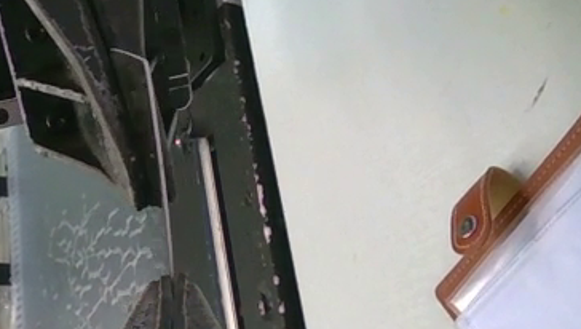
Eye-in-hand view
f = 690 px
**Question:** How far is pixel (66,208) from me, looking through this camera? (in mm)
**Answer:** about 695 millimeters

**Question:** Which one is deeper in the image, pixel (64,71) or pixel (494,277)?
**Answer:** pixel (494,277)

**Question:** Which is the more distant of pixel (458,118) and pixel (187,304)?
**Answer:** pixel (458,118)

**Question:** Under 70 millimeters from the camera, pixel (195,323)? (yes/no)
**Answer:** no

